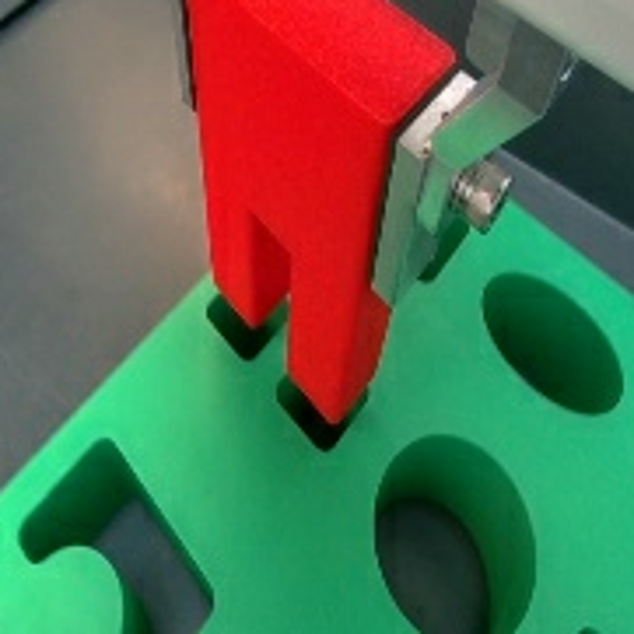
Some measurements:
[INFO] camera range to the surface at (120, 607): 17.1 cm
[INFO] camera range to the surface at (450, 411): 20.4 cm
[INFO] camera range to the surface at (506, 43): 9.0 cm
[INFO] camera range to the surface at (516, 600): 19.4 cm
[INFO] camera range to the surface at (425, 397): 20.6 cm
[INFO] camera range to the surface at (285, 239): 14.8 cm
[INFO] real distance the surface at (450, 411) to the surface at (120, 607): 12.2 cm
